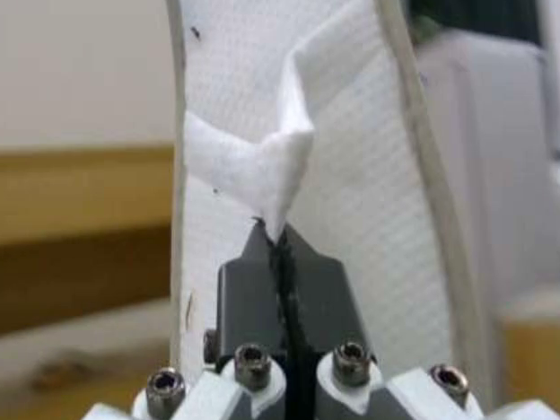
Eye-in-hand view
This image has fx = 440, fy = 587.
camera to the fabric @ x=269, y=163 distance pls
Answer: 15.2 cm.
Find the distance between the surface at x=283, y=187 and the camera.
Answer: 14.7 cm.
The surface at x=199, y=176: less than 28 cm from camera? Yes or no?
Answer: Yes.
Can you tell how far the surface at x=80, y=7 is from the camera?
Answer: 129.2 cm.
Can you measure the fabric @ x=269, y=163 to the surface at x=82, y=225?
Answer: 56.2 cm.
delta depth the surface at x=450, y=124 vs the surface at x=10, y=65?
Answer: 22.2 cm.
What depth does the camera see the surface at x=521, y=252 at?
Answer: 137.2 cm.
